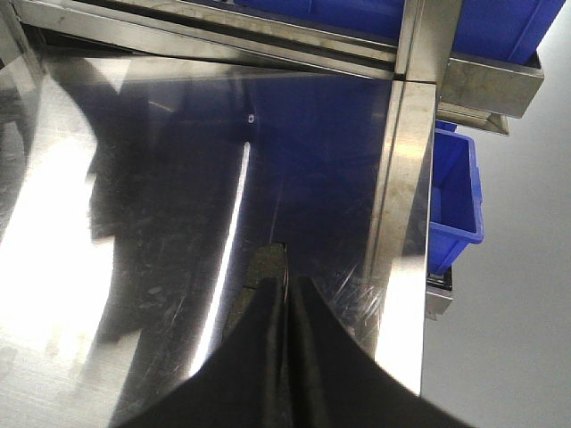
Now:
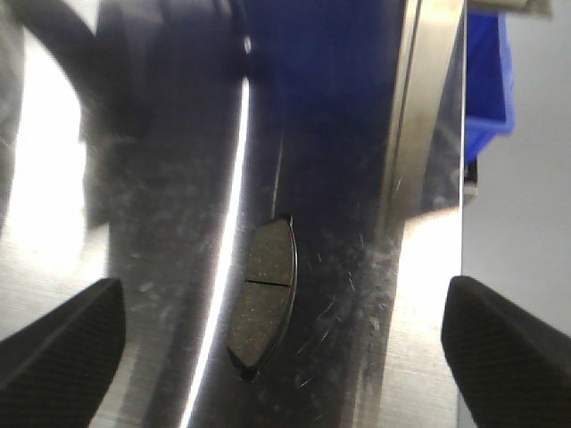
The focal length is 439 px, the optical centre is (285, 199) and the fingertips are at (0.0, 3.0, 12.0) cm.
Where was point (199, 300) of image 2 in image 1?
[200, 303]
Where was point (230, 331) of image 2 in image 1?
[226, 326]
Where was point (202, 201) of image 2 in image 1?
[211, 228]
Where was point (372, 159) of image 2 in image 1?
[356, 207]
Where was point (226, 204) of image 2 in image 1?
[230, 231]
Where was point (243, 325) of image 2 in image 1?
[238, 319]
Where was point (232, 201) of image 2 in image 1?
[235, 230]
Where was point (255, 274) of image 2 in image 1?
[252, 282]
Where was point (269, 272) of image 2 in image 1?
[264, 281]
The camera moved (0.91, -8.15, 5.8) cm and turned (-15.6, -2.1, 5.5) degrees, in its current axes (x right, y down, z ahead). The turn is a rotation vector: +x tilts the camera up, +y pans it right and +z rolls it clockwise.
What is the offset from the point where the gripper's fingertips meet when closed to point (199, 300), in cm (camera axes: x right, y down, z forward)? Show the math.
Match in image 1: (200, 303)
Lens distortion: small
Without the rotation = (200, 303) rotated by (15.6, 2.1, -5.5) degrees = (223, 188)
Disparity in y = 188 − 300 = -112 px
Pixels from centre = 188 − 199 = -11 px
Depth = (focal length × move down − pixels from centre × move ahead) / disparity = (439 × (-8.15) − (-11) × 5.8) / (-112) = (-3577.85 − (-63.8)) / (-112) = -3514.05 / (-112) = 31.4 cm
Right of the camera = (x − centre x) × depth / focal length = (199 − 285) × 31.4 / 439 = -6.2 cm
Down from the camera = (y − centre y) × depth / focal length = (300 − 199) × 31.4 / 439 = 7.2 cm
From the fingertips = (right, down, depth) − fingertips = (-6.2, 7.2, 31.4) − (0.0, 3.0, 12.0) = (-6.2, 4.2, 19.4) cm
Would the fingertips close on that exact spot? no
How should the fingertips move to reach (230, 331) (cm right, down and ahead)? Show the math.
Match in image 1: (226, 326)
Lens distortion: small
Without the rotation = (226, 326) rotated by (15.6, 2.1, -5.5) degrees = (251, 207)
Disparity in y = 207 − 331 = -124 px
Pixels from centre = 207 − 199 = 8 px
Depth = (focal length × move down − pixels from centre × move ahead) / disparity = (439 × (-8.15) − 8 × 5.8) / (-124) = (-3577.85 − 46.4) / (-124) = -3624.25 / (-124) = 29.2 cm
Right of the camera = (x − centre x) × depth / focal length = (230 − 285) × 29.2 / 439 = -3.7 cm
Down from the camera = (y − centre y) × depth / focal length = (331 − 199) × 29.2 / 439 = 8.8 cm
From the fingertips = (right, down, depth) − fingertips = (-3.7, 8.8, 29.2) − (0.0, 3.0, 12.0) = (-3.7, 5.8, 17.2) cm
Would the fingertips close on that exact spot? no
